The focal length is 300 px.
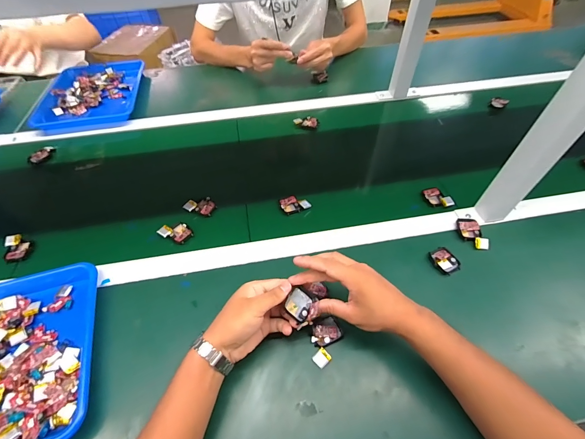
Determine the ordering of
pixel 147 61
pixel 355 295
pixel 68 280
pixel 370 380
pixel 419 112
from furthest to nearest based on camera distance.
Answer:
pixel 147 61, pixel 419 112, pixel 68 280, pixel 370 380, pixel 355 295

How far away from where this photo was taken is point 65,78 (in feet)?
2.76

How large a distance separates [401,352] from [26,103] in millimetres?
1097

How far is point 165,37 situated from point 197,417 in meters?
2.35

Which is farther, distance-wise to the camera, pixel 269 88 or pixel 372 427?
pixel 269 88

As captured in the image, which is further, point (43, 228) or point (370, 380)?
point (43, 228)

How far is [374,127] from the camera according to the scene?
0.94 meters

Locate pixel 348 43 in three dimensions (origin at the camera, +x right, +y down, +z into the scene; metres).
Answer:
(0.173, -0.545, 0.919)

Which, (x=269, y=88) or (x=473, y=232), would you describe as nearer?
(x=473, y=232)

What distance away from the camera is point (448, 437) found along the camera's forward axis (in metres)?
0.35

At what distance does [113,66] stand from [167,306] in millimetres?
799

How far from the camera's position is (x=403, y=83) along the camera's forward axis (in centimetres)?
75.9

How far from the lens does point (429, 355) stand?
0.35 m

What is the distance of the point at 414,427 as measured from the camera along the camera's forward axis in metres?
0.36

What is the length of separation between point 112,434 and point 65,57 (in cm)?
120.1

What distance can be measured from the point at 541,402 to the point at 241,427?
0.34 metres

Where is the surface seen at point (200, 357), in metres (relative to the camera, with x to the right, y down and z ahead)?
(-0.105, 0.158, 0.334)

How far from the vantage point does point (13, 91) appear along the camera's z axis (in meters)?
0.82

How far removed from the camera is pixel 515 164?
0.46m

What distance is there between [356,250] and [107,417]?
433 millimetres

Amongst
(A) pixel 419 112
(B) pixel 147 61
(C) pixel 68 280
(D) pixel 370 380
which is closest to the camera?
(D) pixel 370 380

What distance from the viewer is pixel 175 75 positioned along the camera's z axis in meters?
0.91

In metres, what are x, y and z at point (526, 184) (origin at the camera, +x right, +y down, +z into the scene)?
(0.364, -0.055, 0.463)
